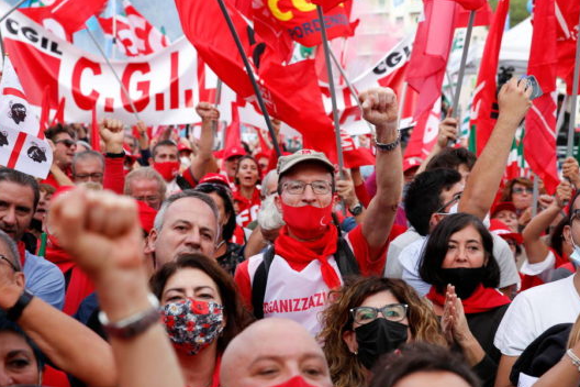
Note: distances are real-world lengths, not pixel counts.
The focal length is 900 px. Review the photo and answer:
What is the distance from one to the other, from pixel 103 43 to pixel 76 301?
1404 cm

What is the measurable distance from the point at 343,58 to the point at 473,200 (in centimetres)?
635

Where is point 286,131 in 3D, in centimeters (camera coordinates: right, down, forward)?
(-4, -61, 884)

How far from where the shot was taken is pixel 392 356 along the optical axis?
102 inches

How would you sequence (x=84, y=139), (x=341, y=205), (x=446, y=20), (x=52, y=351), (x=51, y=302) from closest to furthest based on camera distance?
(x=52, y=351) → (x=51, y=302) → (x=341, y=205) → (x=446, y=20) → (x=84, y=139)

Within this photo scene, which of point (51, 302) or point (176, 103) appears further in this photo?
point (176, 103)

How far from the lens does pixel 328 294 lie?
3804 mm

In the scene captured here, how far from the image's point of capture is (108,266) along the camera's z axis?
152 centimetres

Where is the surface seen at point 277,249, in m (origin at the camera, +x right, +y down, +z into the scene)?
(-0.06, 0.25, 4.06)

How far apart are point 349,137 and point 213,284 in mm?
3077

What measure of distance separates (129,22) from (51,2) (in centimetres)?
136

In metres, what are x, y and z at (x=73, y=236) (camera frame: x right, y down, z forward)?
(-0.36, 0.07, 1.49)

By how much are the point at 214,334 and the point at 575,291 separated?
1478mm

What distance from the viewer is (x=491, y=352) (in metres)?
3.84

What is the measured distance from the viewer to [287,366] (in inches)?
98.2

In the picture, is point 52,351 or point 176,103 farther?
point 176,103

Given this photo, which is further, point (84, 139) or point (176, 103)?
point (84, 139)

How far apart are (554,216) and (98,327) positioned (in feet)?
10.3

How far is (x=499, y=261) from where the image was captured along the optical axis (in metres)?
4.30

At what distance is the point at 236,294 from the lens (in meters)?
3.55

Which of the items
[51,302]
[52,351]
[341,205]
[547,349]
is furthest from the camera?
[341,205]

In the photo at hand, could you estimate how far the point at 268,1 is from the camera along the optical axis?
6.53m

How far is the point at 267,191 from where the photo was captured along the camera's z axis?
6.02 metres
